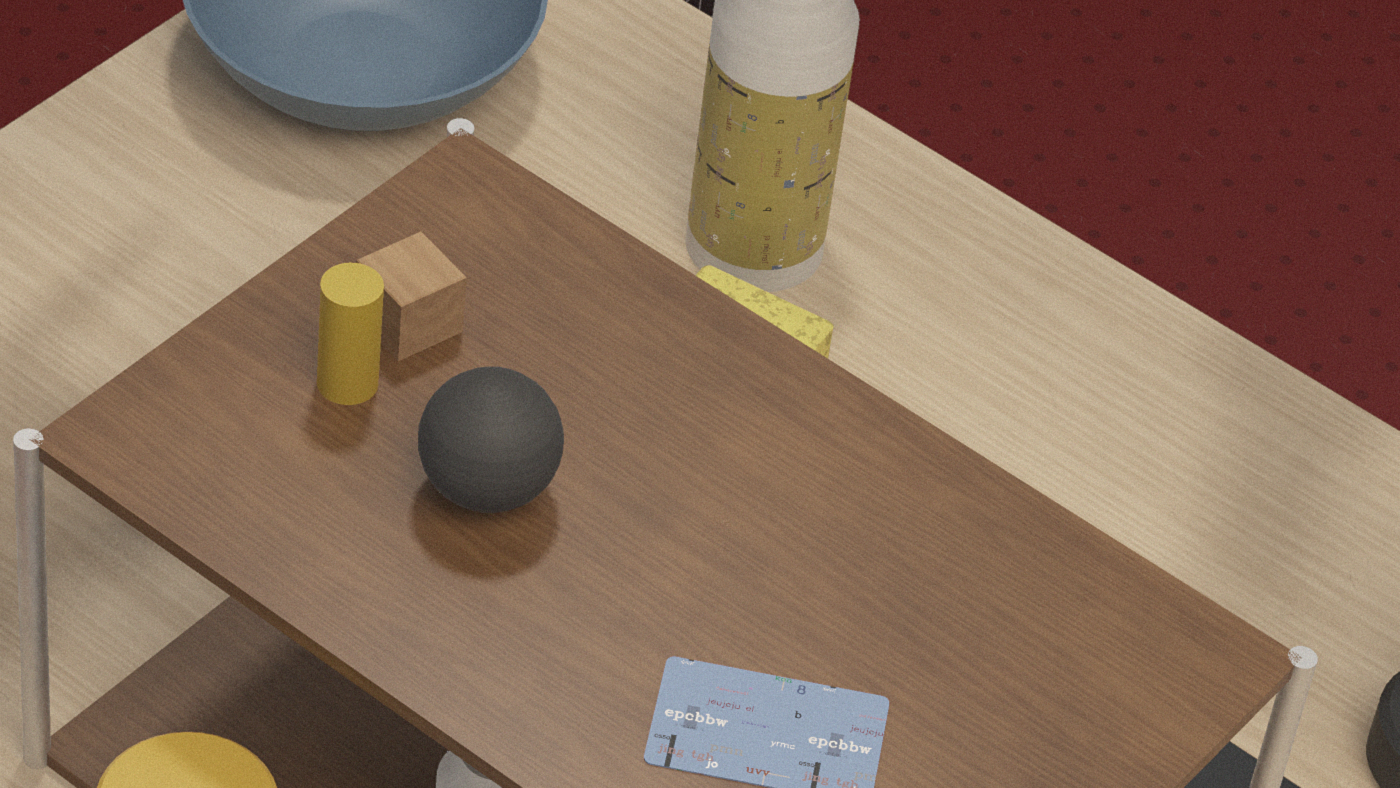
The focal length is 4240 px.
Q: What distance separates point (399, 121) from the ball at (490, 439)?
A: 0.46 metres.
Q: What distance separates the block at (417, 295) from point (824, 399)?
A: 0.17 metres.
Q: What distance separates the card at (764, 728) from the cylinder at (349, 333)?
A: 0.23 metres.
